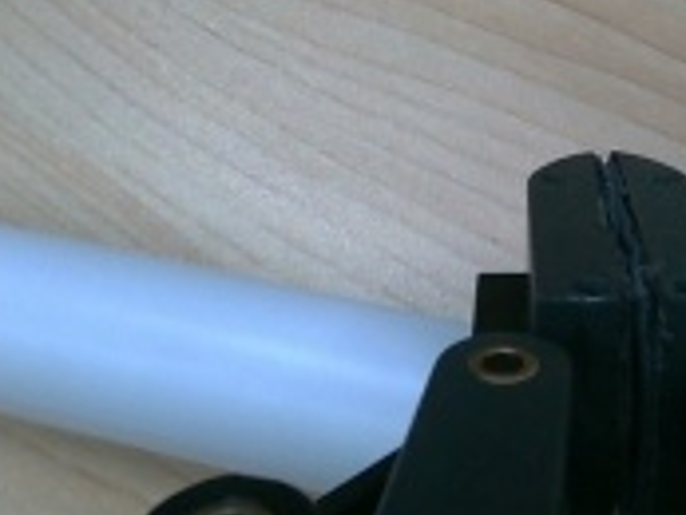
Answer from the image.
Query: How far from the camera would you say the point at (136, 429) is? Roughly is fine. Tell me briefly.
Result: Roughly 128 mm.
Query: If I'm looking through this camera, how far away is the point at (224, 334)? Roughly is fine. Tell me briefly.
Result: 124 mm, roughly.
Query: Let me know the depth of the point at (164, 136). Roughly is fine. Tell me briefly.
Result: Around 155 mm.
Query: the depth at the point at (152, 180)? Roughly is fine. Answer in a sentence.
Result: It's about 153 mm away.
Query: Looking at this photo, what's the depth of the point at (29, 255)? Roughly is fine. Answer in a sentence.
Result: It's about 138 mm away.
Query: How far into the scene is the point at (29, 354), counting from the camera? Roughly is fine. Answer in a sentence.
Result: I'd estimate 131 mm.
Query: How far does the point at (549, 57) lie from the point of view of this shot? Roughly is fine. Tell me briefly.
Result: Around 146 mm.
